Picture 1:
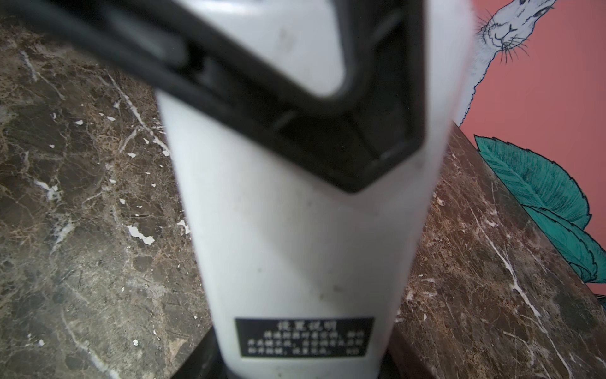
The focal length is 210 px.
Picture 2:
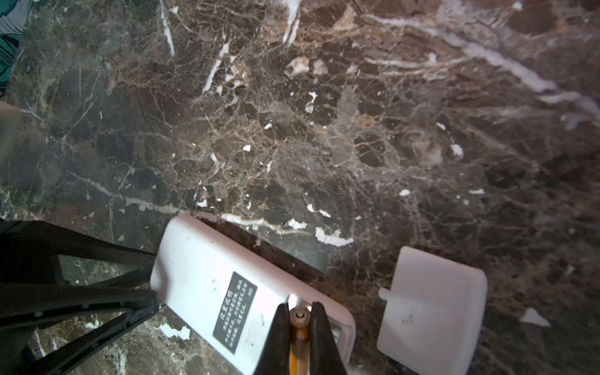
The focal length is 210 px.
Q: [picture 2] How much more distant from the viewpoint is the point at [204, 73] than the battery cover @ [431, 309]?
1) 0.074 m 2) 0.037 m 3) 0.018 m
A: 1
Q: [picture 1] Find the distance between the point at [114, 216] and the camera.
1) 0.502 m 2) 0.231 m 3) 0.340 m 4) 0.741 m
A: 2
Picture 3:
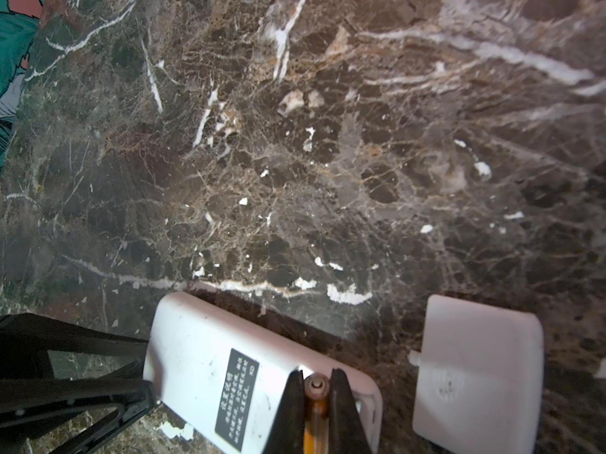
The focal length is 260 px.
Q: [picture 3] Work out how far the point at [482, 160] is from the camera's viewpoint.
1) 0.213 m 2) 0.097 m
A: 2
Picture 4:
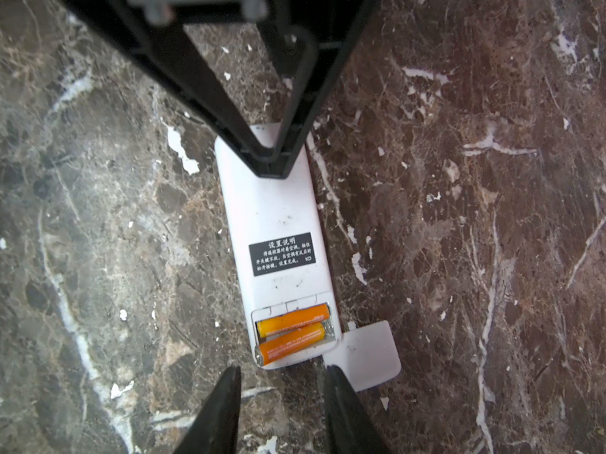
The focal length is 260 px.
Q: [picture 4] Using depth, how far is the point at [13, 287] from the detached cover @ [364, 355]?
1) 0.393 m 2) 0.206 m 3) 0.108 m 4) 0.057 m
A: 2
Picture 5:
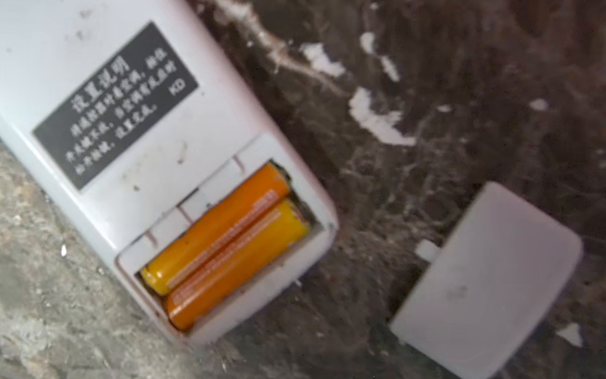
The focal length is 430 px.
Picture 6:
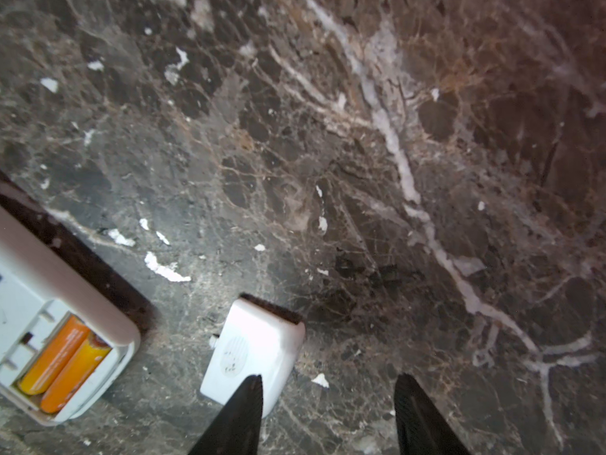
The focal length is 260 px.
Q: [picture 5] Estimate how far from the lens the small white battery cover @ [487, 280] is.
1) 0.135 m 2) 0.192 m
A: 1
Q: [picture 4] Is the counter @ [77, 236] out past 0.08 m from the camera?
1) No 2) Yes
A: 2
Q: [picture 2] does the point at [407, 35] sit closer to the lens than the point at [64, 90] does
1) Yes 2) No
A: 1
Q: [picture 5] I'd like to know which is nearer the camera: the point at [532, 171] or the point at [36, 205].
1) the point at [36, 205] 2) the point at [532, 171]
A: 1
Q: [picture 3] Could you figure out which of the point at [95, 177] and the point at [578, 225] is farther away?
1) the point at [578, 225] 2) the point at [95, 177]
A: 2
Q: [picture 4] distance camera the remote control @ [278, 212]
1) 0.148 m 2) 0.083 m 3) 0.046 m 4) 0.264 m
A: 1
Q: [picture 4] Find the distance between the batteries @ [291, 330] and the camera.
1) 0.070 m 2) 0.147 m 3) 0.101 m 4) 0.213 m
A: 2
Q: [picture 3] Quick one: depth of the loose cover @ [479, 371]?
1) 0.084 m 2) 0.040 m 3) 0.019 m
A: 1
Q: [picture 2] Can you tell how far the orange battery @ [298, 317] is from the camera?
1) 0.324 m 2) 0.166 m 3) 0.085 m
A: 3
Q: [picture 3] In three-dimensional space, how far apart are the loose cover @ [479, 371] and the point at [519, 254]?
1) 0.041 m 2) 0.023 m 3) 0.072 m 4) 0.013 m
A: 1
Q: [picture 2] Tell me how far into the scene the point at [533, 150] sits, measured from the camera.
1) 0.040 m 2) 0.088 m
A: 2
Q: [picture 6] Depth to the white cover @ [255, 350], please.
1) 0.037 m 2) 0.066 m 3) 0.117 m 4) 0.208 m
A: 3
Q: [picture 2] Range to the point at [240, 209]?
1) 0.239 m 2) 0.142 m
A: 2
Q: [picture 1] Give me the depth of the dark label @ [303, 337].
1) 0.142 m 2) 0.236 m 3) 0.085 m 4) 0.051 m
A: 4
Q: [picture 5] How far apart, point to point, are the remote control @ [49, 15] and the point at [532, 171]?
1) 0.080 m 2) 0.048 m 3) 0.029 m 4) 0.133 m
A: 4
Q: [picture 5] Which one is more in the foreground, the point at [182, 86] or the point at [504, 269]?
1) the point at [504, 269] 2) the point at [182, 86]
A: 2
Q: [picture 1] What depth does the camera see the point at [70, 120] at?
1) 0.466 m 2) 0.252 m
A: 2
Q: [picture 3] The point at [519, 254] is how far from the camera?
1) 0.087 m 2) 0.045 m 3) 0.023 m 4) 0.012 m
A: 1
